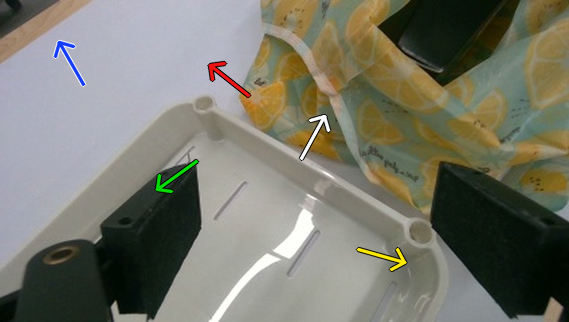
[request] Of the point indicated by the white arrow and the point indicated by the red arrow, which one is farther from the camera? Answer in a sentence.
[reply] In this photo, of the point indicated by the red arrow and the point indicated by the white arrow, the more distant one is the point indicated by the red arrow.
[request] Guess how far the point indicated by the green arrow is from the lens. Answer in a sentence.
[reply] In this image, the depth of the point indicated by the green arrow is roughly 7.9 cm.
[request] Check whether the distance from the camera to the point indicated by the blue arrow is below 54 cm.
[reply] yes
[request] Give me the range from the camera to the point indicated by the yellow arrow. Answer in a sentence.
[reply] The distance between the lens and the point indicated by the yellow arrow is 17.8 cm.
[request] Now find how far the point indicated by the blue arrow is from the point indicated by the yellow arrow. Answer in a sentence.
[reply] In the real scene, the point indicated by the yellow arrow and the point indicated by the blue arrow are separated by 39.4 cm, point to point.
